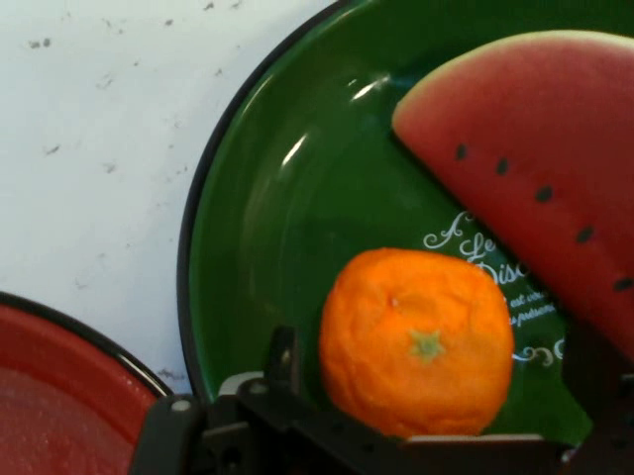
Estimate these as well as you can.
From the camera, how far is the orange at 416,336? 16.9 centimetres
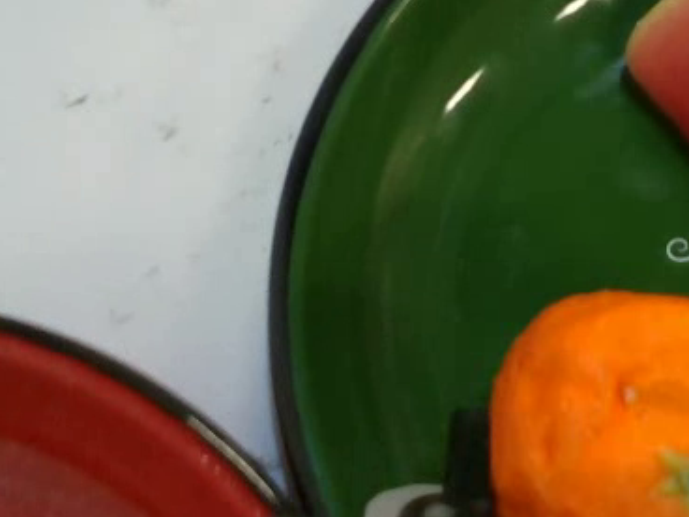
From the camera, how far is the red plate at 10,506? 25.2 centimetres
